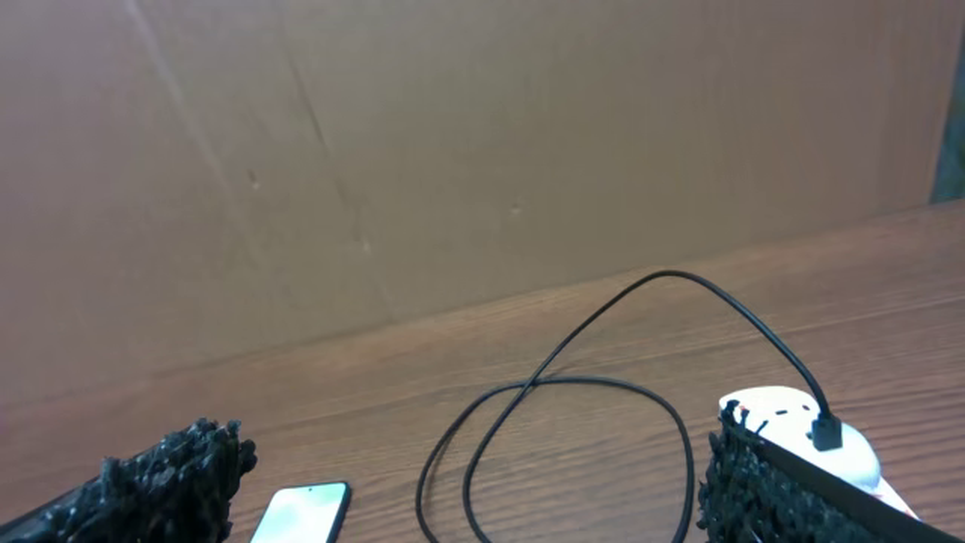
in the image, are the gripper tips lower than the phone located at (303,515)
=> No.
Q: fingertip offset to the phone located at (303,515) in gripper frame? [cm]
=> 14.7 cm left, 28.5 cm down and 21.2 cm forward in the hand's frame.
